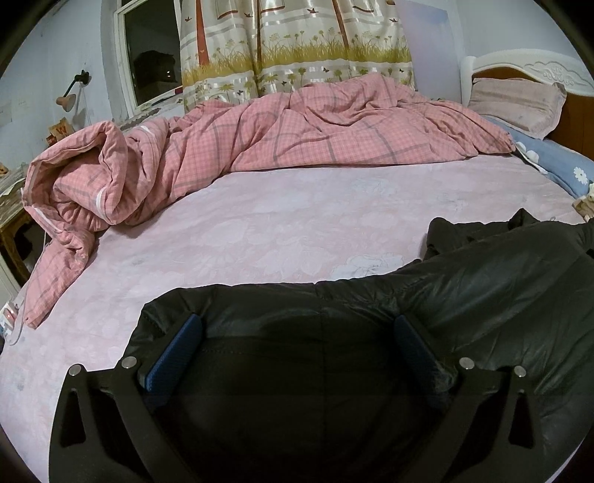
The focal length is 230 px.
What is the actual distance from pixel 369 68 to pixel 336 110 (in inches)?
25.01

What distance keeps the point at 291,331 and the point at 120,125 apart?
164.7 centimetres

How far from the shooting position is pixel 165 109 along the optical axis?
0.941 meters

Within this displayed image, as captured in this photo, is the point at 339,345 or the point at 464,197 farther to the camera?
the point at 464,197

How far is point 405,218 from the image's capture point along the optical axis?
0.263 metres

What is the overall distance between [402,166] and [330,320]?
0.384 m

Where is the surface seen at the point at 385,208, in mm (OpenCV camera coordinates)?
(119, -52, 285)

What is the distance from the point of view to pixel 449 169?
357mm

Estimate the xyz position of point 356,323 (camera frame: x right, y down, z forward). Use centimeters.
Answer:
(3.1, 3.8, 10.9)

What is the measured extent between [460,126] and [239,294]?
2.047 feet

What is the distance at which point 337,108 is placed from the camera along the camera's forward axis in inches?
21.08

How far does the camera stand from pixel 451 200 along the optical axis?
28.0 centimetres

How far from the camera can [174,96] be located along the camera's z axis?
0.935 m

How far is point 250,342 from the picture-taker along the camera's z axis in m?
0.107

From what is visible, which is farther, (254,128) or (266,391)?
(254,128)

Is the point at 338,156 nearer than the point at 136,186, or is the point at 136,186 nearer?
the point at 136,186

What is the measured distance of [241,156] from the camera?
1.610ft
